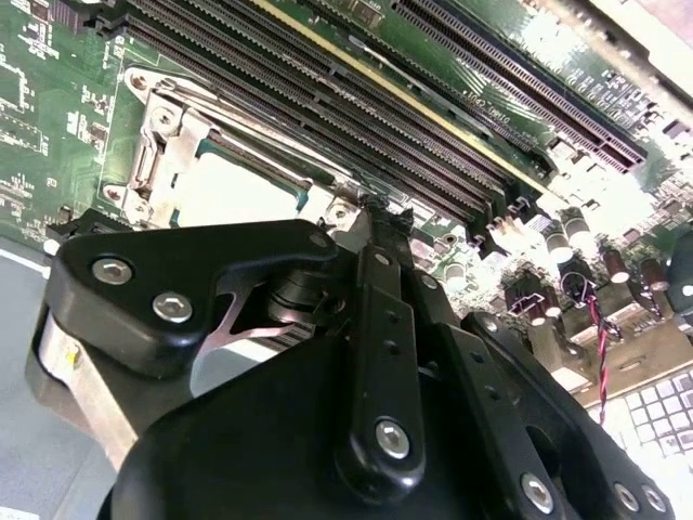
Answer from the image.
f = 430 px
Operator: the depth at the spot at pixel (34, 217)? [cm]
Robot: 19.5 centimeters
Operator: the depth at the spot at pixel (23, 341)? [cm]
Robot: 18.7 centimeters
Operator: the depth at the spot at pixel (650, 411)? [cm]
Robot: 15.6 centimeters
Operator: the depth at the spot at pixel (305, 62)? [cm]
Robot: 12.7 centimeters
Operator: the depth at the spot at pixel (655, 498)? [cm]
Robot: 7.9 centimeters
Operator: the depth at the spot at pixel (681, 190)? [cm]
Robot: 14.4 centimeters
